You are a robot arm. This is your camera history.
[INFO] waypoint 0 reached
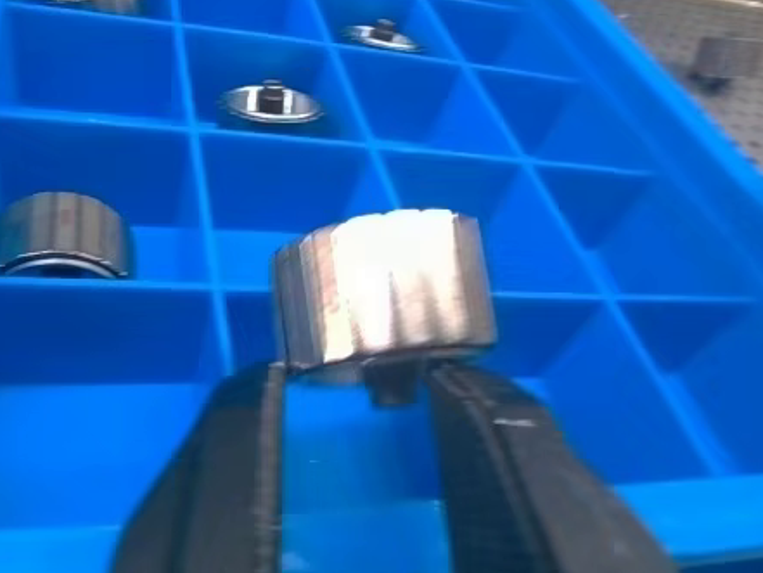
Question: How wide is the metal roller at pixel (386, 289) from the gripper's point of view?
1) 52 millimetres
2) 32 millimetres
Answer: 2

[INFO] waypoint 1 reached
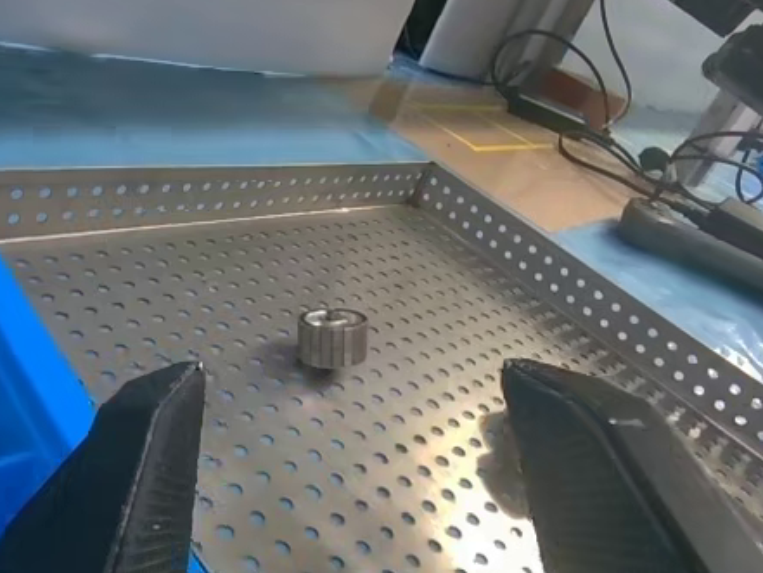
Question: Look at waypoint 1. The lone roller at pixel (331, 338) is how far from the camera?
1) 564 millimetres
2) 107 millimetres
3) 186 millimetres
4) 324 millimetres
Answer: 4

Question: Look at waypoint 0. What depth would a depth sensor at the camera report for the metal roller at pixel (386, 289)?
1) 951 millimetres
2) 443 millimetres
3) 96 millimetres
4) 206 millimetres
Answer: 3

